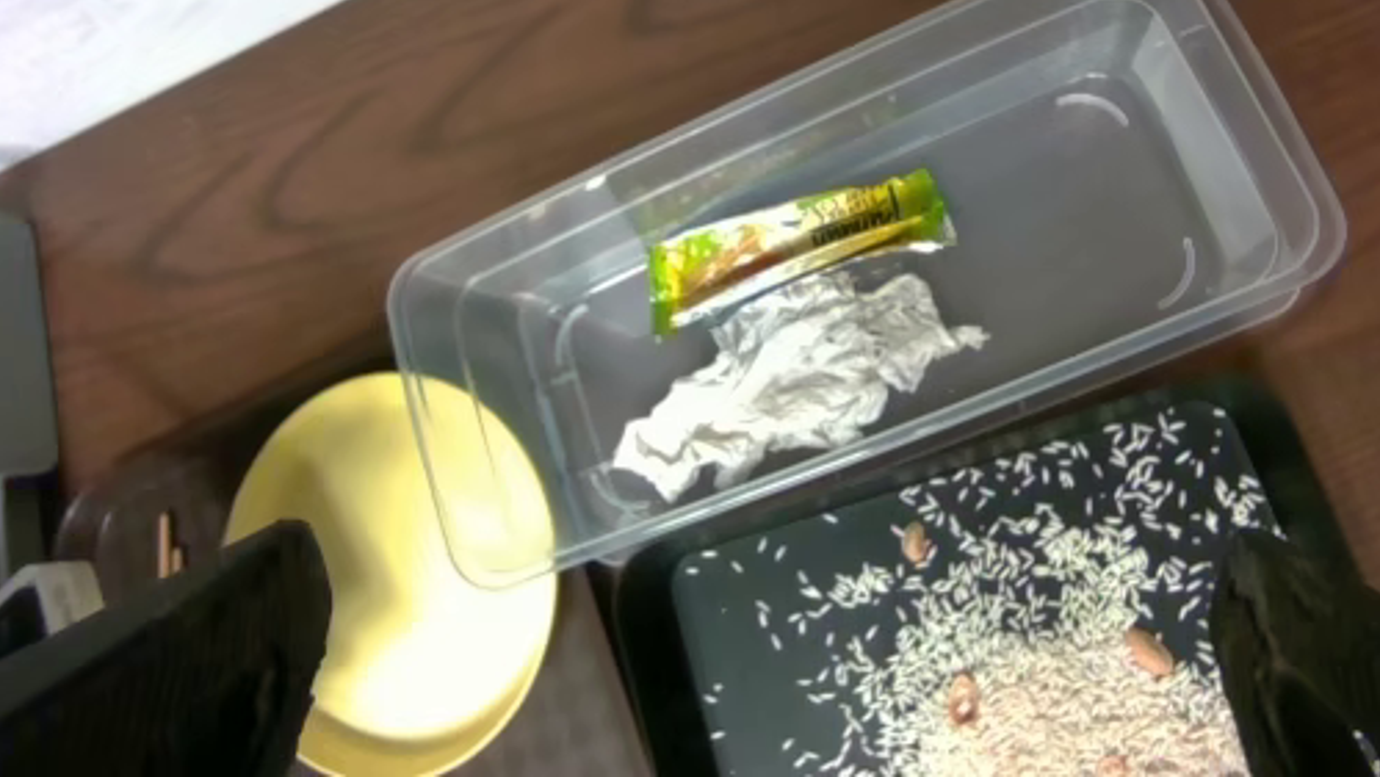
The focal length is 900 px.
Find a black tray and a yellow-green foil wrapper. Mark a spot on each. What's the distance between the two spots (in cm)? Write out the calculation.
Black tray: at (659, 626), depth ≈ 40.0 cm
Yellow-green foil wrapper: at (739, 255), depth ≈ 39.4 cm
Offset across the image ≈ 16.9 cm
Depth offset = 40.0 − 39.4 = 0.6 cm
Distance = √(offset across the image² + depth offset²) = √(16.9² + 0.6²) = 16.9 cm
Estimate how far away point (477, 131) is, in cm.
47.8
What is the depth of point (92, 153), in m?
0.553
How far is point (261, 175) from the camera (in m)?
0.513
